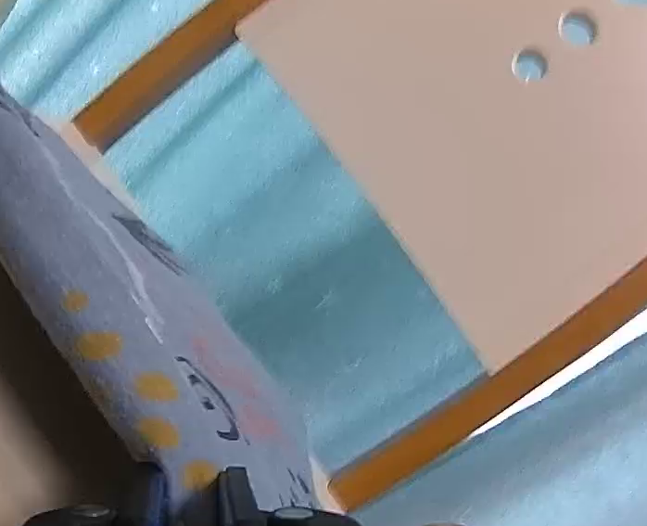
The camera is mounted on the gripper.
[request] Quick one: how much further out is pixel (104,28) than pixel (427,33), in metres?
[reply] 0.217 m
